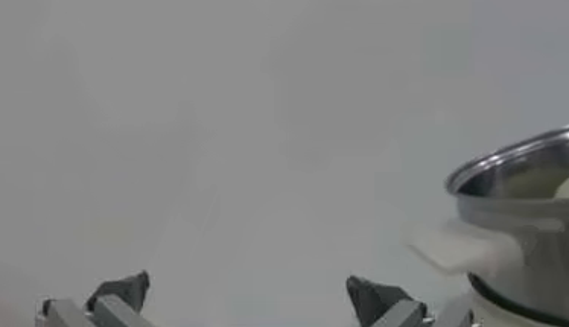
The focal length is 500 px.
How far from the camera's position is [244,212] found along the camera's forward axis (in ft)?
2.194

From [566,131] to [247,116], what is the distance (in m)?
0.352

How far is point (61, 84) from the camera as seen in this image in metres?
0.638

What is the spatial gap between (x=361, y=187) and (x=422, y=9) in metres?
0.238

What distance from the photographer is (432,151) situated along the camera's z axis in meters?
0.671

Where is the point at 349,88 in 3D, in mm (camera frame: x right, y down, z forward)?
(81, -96, 657)

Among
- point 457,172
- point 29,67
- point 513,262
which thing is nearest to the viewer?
point 513,262

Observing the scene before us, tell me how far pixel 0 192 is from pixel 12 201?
0.021 m

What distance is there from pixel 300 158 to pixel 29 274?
40.9cm

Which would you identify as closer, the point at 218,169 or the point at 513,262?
the point at 513,262

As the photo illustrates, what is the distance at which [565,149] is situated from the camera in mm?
480

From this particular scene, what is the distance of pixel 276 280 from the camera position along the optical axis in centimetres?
68.1

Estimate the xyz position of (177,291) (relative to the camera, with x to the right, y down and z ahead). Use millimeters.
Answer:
(-149, 175, 677)

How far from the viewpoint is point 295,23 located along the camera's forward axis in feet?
2.117

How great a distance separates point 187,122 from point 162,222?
0.140 metres

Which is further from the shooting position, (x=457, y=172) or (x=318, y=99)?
(x=318, y=99)

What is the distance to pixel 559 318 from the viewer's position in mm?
308

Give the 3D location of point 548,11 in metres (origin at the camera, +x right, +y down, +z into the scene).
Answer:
(0.327, -0.190, 0.659)

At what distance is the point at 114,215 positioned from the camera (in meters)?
0.661

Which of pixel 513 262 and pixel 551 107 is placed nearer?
pixel 513 262

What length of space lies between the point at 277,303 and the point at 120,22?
42.9 centimetres

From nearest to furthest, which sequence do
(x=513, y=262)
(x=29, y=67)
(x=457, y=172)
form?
(x=513, y=262) → (x=457, y=172) → (x=29, y=67)

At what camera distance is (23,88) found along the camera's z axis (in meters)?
0.636
